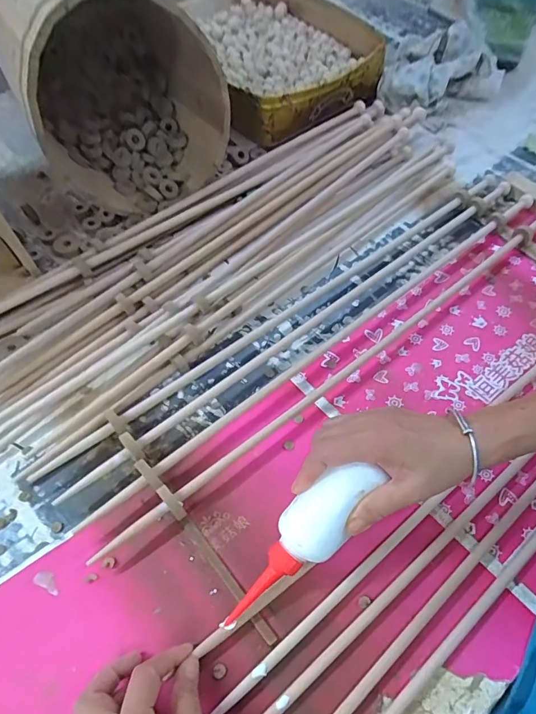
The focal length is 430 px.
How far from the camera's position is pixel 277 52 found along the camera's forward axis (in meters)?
0.84

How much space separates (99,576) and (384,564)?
0.26 meters

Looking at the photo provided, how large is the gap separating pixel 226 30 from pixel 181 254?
0.52 m

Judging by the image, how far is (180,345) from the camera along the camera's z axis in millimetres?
500

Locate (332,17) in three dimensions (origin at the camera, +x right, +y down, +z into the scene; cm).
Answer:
(12.1, -56.9, 85.7)

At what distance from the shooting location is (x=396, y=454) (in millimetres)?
316

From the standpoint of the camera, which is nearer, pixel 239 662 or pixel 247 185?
pixel 239 662

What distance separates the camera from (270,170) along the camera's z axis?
681mm

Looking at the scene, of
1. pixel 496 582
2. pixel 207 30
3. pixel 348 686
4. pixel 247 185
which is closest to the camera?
pixel 348 686

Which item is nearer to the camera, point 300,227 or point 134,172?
point 300,227

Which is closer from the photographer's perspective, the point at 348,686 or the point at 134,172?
the point at 348,686

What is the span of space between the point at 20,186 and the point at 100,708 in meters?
0.69

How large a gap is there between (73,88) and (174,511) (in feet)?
1.92

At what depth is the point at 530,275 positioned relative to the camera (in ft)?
1.83

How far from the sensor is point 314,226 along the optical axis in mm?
619

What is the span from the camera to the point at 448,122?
2.496 ft

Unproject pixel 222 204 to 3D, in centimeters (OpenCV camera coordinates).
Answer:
(-5.7, -20.3, 66.2)

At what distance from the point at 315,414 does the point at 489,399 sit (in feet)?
0.64

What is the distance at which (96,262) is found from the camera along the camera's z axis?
579 millimetres

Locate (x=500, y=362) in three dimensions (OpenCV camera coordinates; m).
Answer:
(0.273, 0.008, 0.483)

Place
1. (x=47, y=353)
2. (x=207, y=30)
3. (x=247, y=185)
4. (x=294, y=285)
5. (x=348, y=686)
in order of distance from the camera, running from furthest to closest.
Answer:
(x=207, y=30), (x=247, y=185), (x=294, y=285), (x=47, y=353), (x=348, y=686)

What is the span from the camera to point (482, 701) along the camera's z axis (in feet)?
0.94

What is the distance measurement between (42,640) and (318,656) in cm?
23.2
